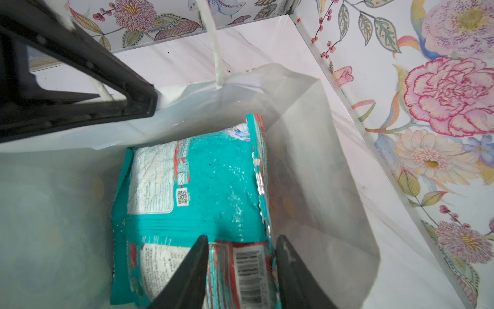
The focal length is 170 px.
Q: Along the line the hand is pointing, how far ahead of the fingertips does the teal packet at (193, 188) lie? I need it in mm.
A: 37
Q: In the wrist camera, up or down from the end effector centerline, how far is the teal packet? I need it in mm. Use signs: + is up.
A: 6
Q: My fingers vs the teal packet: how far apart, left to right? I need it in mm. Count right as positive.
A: -33
